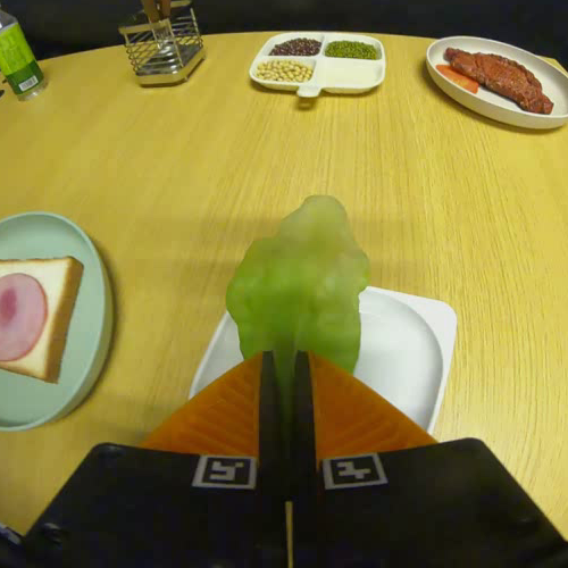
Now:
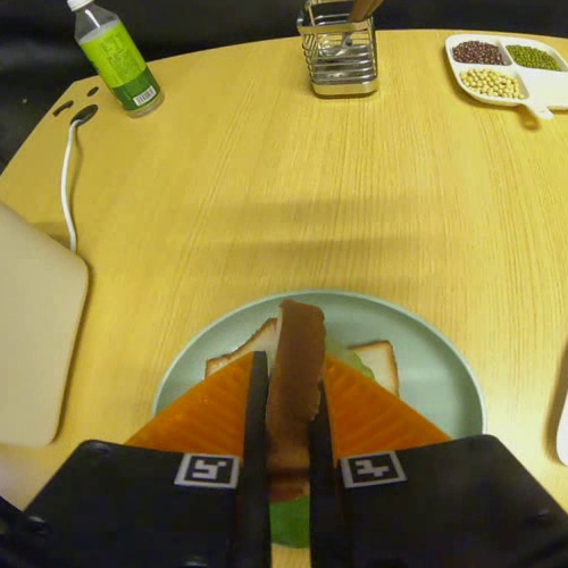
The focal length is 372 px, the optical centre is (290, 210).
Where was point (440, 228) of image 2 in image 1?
[161, 186]
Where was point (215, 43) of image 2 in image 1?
[105, 42]
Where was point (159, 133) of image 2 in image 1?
[28, 112]
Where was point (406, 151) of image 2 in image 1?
[174, 127]
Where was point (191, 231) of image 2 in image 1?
[12, 183]
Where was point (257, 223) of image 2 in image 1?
[49, 178]
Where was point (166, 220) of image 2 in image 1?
[2, 176]
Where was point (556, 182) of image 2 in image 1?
[296, 153]
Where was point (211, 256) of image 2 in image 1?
[14, 200]
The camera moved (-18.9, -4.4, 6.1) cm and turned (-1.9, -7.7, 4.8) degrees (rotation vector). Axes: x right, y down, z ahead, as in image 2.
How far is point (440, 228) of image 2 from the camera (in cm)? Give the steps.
Same point in image 1: (161, 186)
Lens distortion: too large to triangulate
Depth by eye ≈ 26.9 cm
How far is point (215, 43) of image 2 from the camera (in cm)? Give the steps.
Same point in image 1: (105, 42)
Lens distortion: too large to triangulate
Depth by eye ≈ 58.1 cm
